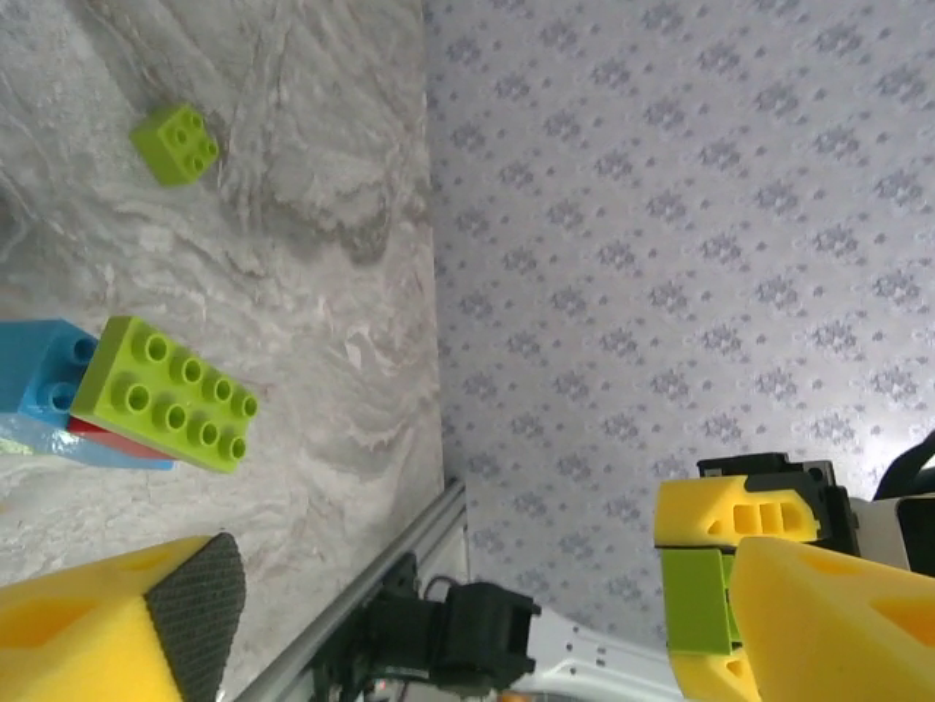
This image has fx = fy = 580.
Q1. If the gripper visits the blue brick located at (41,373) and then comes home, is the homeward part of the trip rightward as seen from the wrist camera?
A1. yes

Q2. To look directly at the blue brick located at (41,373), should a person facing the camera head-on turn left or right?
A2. right

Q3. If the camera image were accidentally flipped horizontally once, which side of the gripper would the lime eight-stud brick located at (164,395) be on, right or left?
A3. right

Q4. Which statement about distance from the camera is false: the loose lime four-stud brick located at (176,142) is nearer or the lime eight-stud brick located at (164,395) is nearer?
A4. the loose lime four-stud brick is nearer

